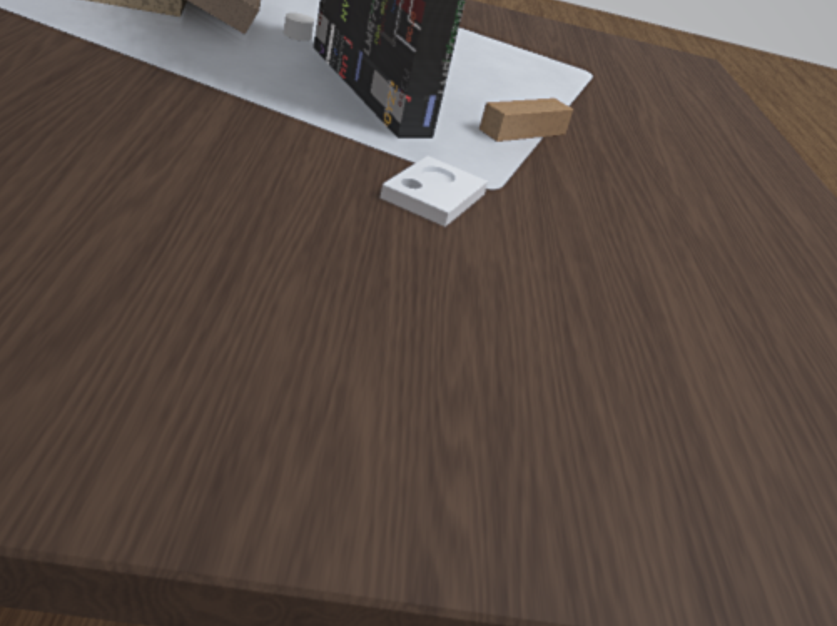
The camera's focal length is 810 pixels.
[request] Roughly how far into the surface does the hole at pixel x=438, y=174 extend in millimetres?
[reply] 4 millimetres
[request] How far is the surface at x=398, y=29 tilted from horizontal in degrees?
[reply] 90 deg
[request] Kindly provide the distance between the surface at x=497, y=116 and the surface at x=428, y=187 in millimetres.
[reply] 135 millimetres
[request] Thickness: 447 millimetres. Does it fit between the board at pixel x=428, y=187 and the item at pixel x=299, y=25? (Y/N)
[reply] N
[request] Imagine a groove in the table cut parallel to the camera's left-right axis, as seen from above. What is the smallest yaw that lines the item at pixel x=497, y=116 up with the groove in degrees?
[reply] 36 deg
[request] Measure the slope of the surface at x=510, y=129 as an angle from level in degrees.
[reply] 90 deg
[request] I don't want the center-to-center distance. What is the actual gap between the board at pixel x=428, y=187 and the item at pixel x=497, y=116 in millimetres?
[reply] 89 millimetres
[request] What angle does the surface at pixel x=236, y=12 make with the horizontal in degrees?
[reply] 90 deg
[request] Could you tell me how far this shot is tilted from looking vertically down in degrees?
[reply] 55 deg
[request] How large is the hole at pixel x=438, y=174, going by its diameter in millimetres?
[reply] 23 millimetres
